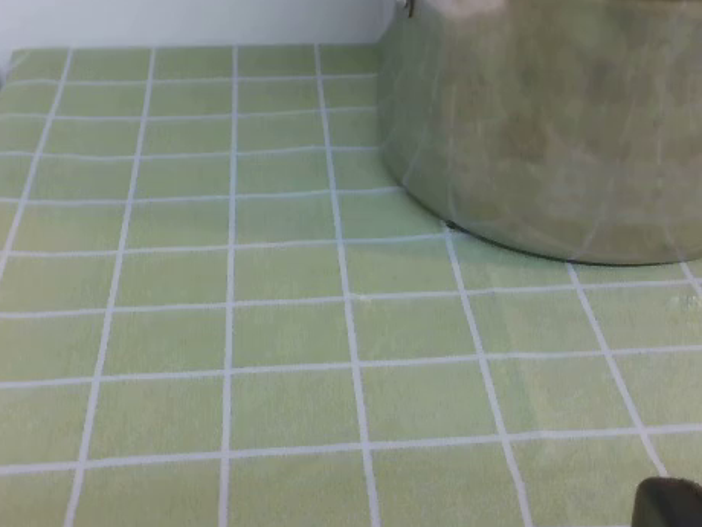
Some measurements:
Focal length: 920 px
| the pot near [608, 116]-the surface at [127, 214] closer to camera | the pot near [608, 116] |
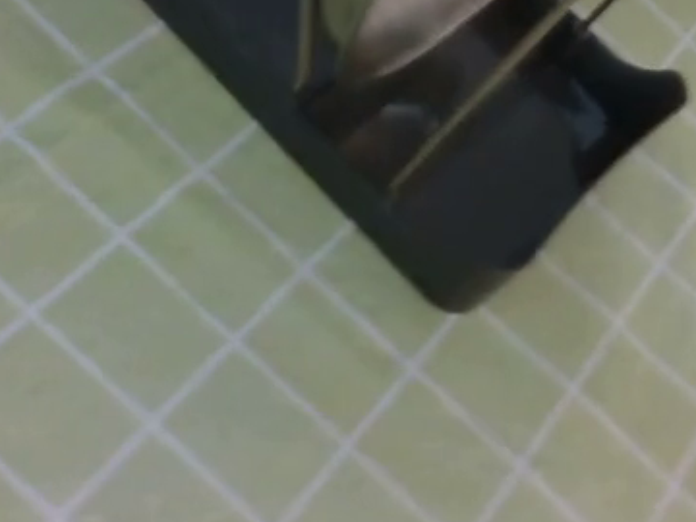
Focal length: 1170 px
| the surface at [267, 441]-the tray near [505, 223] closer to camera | the surface at [267, 441] |
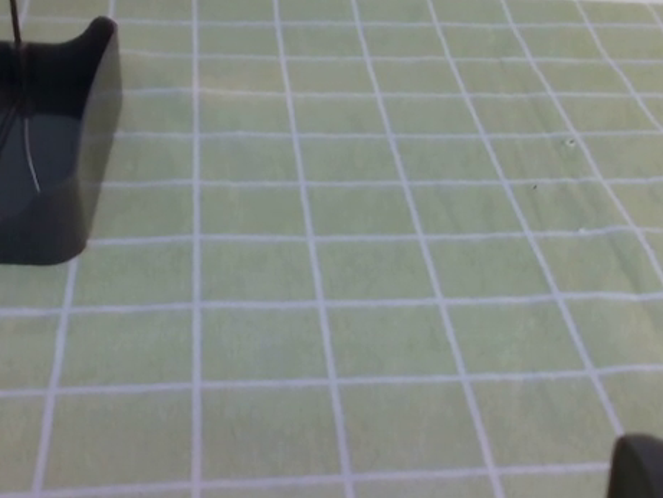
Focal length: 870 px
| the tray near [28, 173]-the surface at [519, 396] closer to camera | the surface at [519, 396] |
